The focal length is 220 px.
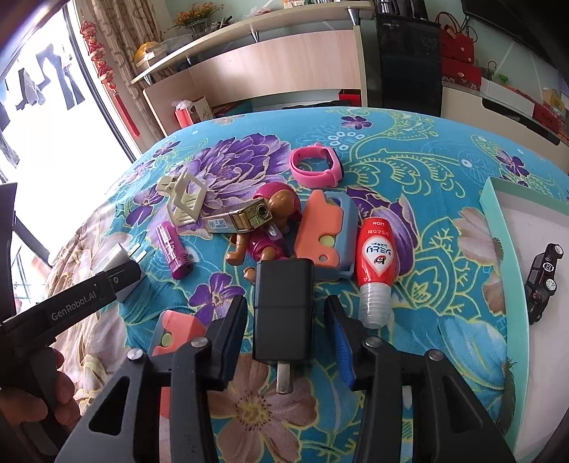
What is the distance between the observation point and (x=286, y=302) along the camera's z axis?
0.324 ft

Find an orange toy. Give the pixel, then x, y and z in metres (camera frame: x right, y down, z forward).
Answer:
(320,232), at (0.025, -0.009, 0.145)

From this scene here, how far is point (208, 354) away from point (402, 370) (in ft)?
0.243

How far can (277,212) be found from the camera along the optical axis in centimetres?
14.6

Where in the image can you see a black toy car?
(544, 281)

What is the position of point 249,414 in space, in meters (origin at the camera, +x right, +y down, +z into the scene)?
(-0.020, 0.097, 0.096)

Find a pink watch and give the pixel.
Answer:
(317, 167)

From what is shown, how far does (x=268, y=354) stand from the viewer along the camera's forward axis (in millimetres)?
87

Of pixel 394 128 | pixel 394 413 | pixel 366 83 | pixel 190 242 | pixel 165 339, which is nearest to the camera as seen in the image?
pixel 394 413

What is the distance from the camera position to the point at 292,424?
89 millimetres

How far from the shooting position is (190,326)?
0.117m

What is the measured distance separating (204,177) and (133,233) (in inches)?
4.61

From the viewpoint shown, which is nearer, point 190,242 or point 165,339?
point 165,339

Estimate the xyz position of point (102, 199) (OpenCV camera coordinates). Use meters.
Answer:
(-0.352, -0.088, 0.311)

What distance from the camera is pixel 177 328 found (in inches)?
4.60

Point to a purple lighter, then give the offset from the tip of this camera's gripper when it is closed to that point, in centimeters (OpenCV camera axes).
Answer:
(174, 249), offset (-9.7, -3.2, 4.6)

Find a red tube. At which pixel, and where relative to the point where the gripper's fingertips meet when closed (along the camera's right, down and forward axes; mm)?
[377,256], offset (56, -29, -5)

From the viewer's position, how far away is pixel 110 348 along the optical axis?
0.135m

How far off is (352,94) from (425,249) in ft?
4.429

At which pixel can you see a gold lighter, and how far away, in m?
[238, 219], 0.136 m

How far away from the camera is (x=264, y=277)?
108mm

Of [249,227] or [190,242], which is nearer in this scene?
[249,227]

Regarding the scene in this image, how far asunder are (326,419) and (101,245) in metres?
0.322
